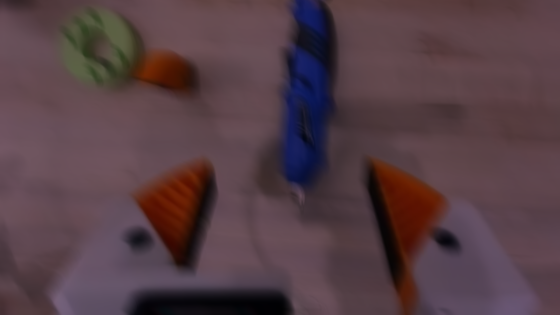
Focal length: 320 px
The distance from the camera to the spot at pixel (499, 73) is 36.7 centimetres.
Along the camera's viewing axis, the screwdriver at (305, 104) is 34.0 centimetres out.
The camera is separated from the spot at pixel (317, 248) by 39.2 centimetres.
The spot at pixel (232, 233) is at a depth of 39.7 centimetres.
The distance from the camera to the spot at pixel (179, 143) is 39.4 centimetres.
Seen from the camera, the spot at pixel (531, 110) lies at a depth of 36.7 centimetres.
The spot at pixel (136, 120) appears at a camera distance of 39.5 centimetres.
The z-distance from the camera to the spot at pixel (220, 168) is 39.3 centimetres.
